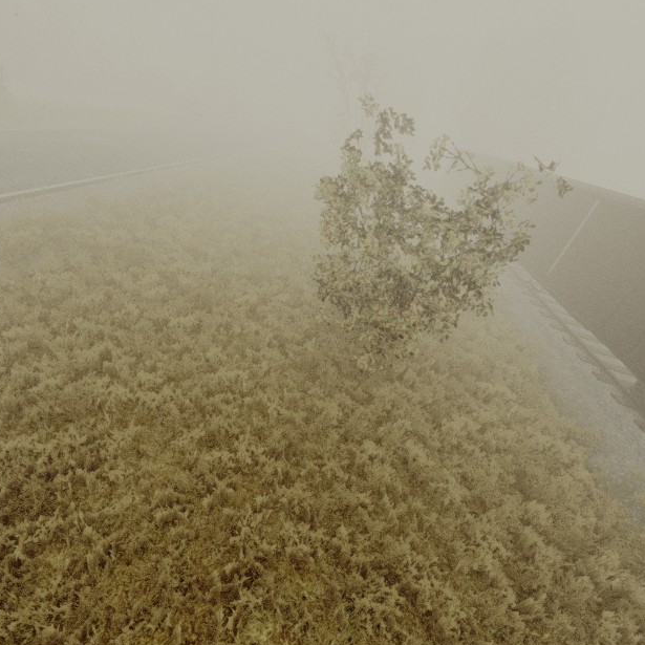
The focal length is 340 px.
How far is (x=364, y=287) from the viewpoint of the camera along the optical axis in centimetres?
797

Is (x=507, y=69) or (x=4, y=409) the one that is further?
(x=507, y=69)

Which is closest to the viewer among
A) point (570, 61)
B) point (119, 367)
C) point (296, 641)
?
point (296, 641)

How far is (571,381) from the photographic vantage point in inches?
415

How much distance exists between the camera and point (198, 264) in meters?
11.0

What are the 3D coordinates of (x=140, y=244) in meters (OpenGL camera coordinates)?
(-6.02, 2.56, -10.98)

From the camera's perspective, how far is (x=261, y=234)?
1481cm

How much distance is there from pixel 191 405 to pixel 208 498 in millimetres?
1888

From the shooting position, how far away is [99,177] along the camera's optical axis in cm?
1514

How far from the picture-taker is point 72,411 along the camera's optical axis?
5.80 m

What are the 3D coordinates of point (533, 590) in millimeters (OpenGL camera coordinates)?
(3435, -4380, -5522)

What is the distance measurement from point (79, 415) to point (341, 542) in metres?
4.95

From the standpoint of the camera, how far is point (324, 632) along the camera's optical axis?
4.38 metres

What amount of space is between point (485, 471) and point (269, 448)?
4.32m

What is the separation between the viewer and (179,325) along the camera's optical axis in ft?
26.7

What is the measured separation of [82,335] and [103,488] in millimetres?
3468

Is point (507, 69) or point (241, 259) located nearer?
point (241, 259)

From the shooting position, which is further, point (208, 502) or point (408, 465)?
point (408, 465)

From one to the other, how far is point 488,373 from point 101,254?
1178cm

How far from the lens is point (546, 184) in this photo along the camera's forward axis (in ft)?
52.3

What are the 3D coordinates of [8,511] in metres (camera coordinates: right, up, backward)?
(-4.12, -2.47, -4.37)

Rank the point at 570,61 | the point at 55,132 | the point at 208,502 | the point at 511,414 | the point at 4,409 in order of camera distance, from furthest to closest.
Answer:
the point at 570,61 > the point at 55,132 > the point at 511,414 > the point at 4,409 > the point at 208,502
